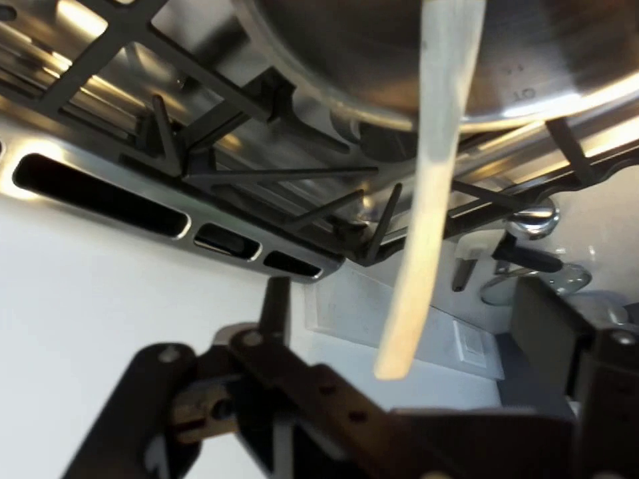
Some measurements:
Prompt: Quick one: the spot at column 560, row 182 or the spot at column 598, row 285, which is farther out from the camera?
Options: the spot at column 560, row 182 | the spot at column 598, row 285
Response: the spot at column 598, row 285

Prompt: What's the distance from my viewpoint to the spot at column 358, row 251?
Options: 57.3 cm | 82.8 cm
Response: 57.3 cm

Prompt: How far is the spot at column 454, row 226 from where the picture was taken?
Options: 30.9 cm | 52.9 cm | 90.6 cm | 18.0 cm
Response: 52.9 cm

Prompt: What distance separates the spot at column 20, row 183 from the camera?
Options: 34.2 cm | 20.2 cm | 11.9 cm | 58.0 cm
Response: 34.2 cm

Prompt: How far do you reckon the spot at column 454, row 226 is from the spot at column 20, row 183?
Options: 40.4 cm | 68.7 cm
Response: 40.4 cm

